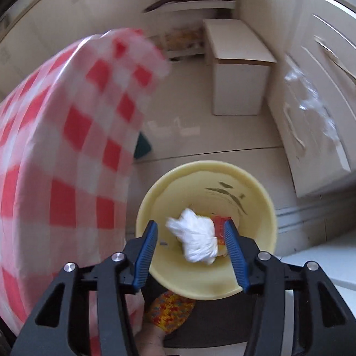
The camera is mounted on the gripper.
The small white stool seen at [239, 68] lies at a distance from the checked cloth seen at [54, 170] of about 47 cm.
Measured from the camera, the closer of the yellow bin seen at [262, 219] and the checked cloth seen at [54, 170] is the checked cloth.
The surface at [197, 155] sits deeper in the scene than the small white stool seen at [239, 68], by 18 cm.
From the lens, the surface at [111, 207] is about 29 cm away.
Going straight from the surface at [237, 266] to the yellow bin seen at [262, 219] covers 21 cm.
